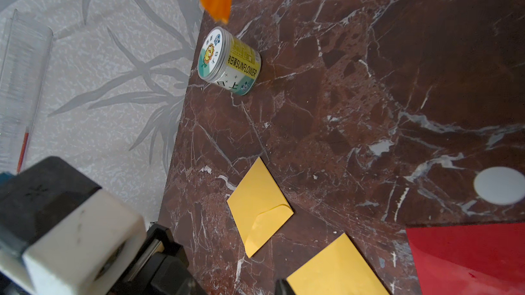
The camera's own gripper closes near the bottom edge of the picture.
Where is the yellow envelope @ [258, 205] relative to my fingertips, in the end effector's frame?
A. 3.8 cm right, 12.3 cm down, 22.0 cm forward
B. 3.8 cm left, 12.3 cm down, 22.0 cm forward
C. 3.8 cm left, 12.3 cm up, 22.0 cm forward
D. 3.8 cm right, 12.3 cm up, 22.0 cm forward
A

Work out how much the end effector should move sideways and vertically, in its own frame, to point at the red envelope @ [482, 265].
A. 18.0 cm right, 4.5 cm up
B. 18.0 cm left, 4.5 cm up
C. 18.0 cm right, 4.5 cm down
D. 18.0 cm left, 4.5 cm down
C

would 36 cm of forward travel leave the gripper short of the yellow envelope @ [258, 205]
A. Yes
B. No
B

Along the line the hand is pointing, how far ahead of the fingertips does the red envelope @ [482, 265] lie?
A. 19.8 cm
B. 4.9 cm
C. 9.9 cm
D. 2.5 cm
B

